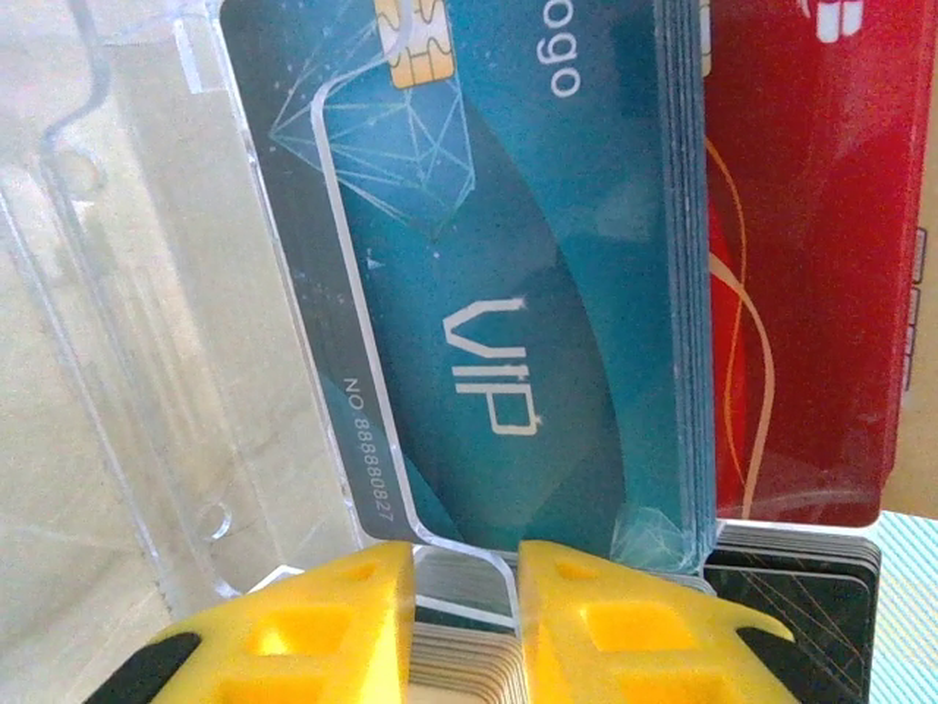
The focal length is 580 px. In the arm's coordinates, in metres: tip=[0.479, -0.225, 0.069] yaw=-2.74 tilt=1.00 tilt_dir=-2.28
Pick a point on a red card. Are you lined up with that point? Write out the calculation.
Red card: at (805, 295)
Going straight down, the gripper lands at: (465, 571)
Gap right in the image ≈ 0.021 m
Gap up in the image ≈ 0.043 m
Image right, in the arm's axes = (cos(yaw), sin(yaw)) = (cos(-2.74), sin(-2.74)) = (-0.920, -0.391)
Image up, in the arm's axes = (-sin(yaw), cos(yaw)) = (0.391, -0.920)
Move = gap right × image right + gap up × image up = 0.021 × (-0.920, -0.391) + 0.043 × (0.391, -0.920) = (-0.003, -0.048) m
Goal = tip + move = (0.479, -0.225) + (-0.003, -0.048) = (0.476, -0.273) m
Length of the move = √((-0.003)² + (-0.048)²) = 0.048 m
Lined up (within 0.02 m)? 0.048 ≥ 0.02, so no
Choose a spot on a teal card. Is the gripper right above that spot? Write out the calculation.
Teal card: at (497, 295)
Going straight down, the gripper lands at: (465, 571)
Gap right in the image ≈ -0.009 m, ignoring height (the point only appears right of the landing spot because of the viewpoint)
Gap up in the image ≈ 0.044 m
Image right, in the arm's axes = (cos(yaw), sin(yaw)) = (cos(-2.74), sin(-2.74)) = (-0.920, -0.391)
Image up, in the arm's axes = (-sin(yaw), cos(yaw)) = (0.391, -0.920)
Move = gap right × image right + gap up × image up = -0.009 × (-0.920, -0.391) + 0.044 × (0.391, -0.920) = (0.025, -0.037) m
Goal = tip + move = (0.479, -0.225) + (0.025, -0.037) = (0.504, -0.262) m
Length of the move = √(0.025² + (-0.037)²) = 0.045 m
Lined up (within 0.02 m)? 0.045 ≥ 0.02, so no
